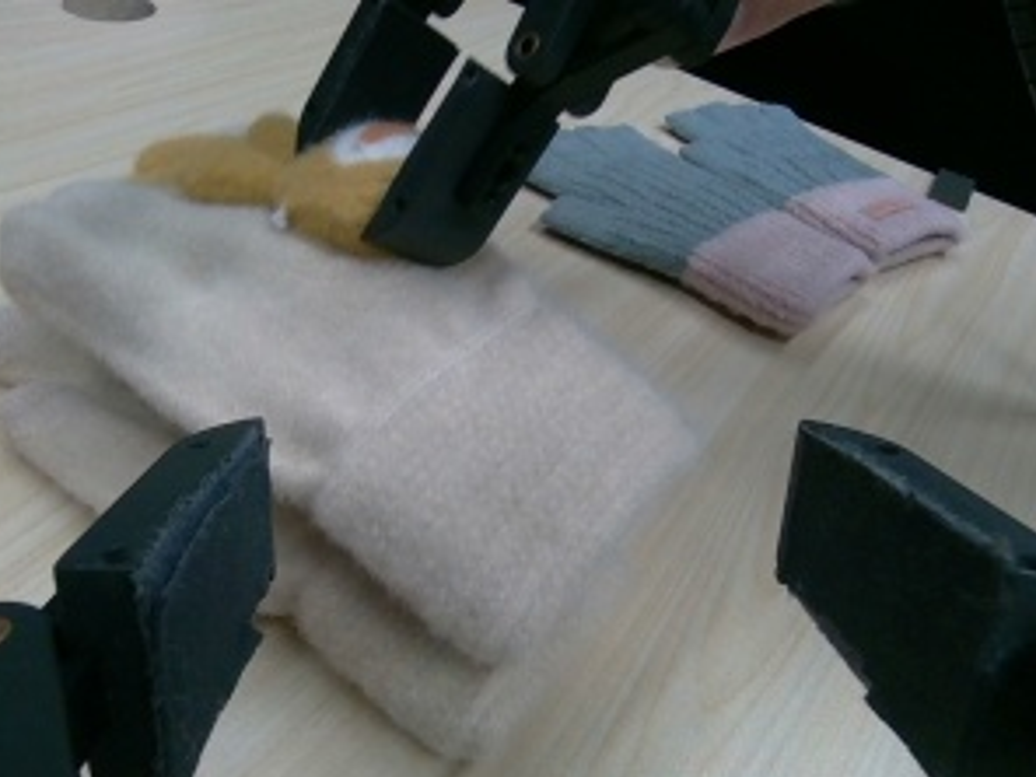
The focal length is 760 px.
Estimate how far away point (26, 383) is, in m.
0.21
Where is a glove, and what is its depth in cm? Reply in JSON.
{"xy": [754, 145], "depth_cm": 39.5}
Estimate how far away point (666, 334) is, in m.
0.28
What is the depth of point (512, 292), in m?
0.17
